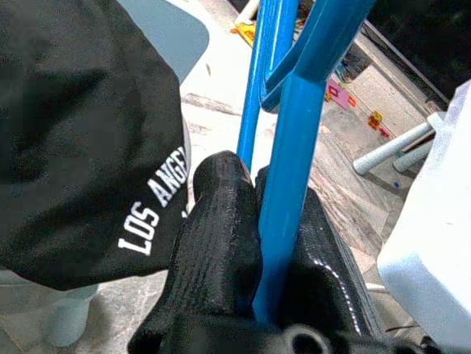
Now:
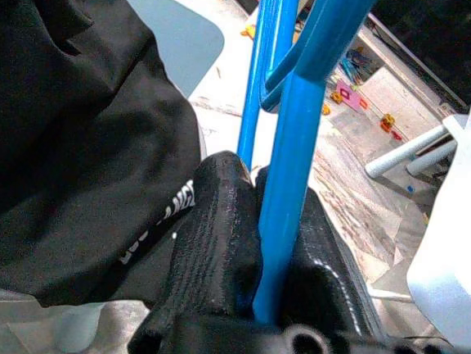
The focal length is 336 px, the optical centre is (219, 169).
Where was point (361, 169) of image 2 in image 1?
[349, 165]
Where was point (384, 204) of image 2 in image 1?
[371, 200]
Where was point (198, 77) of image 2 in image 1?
[183, 72]
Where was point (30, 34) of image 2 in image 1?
moved
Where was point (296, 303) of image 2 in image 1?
on the gripper
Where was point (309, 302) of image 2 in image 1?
on the gripper
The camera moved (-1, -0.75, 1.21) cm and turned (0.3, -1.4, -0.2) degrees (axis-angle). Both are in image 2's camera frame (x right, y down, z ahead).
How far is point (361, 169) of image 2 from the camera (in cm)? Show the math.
In image 1: (349, 165)
Lens distortion: small
Corrected for the turn = (349, 165) rotated by (-0.3, 1.4, 0.2) degrees = (359, 167)
Shift in x = 359 - 361 = -2 px, too small to triangulate
Depth by eye ≈ 161.0 cm
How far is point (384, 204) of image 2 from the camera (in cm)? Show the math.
In image 1: (371, 200)
Lens distortion: small
Corrected for the turn = (371, 200) rotated by (-0.3, 1.4, 0.2) degrees = (381, 203)
Shift in x = 381 - 384 = -3 px, too small to triangulate
Depth by eye ≈ 153.4 cm
